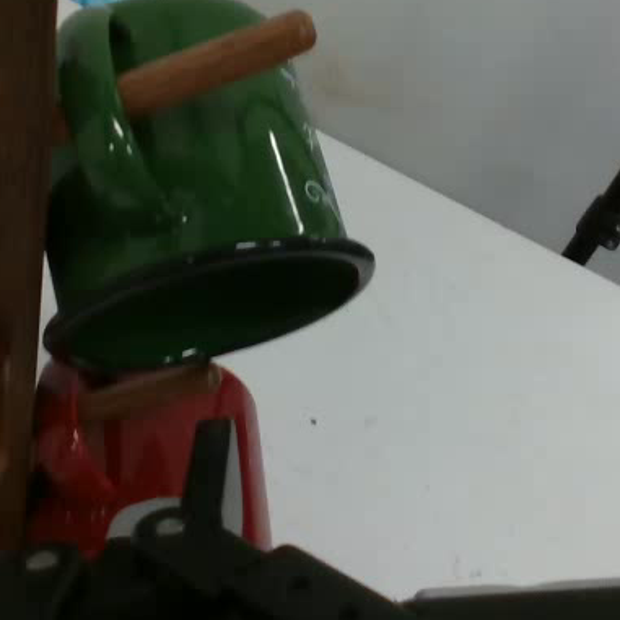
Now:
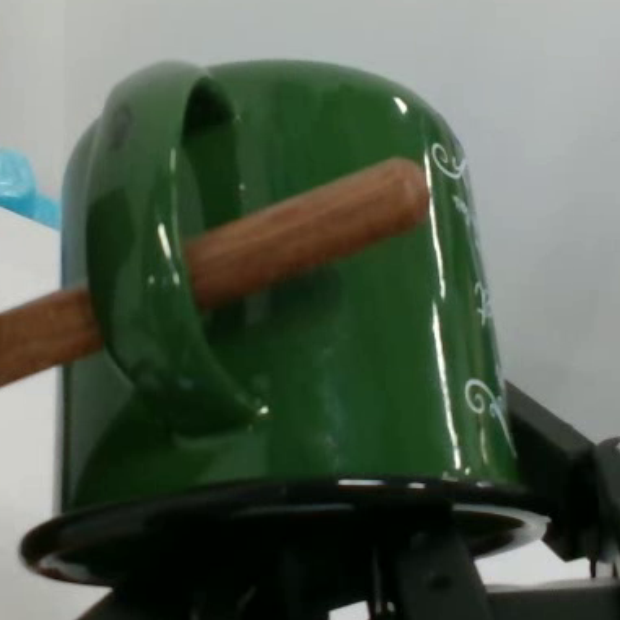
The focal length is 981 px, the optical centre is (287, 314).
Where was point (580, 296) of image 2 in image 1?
[555, 106]
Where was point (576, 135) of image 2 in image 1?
out of view
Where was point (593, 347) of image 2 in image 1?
[561, 154]
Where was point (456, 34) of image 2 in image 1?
out of view
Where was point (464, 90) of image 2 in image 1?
out of view
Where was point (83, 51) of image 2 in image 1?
out of view
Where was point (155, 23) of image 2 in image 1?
out of view
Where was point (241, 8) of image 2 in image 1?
out of view
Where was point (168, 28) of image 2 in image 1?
out of view
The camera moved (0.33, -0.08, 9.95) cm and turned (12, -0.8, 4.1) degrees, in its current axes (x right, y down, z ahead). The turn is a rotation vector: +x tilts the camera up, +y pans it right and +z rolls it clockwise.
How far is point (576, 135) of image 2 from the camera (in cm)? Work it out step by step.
Same point in image 1: out of view, so can't triangulate
Estimated depth ≈ 87.6 cm
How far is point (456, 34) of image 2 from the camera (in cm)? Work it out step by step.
Same point in image 1: out of view, so can't triangulate
Estimated depth ≈ 86.2 cm
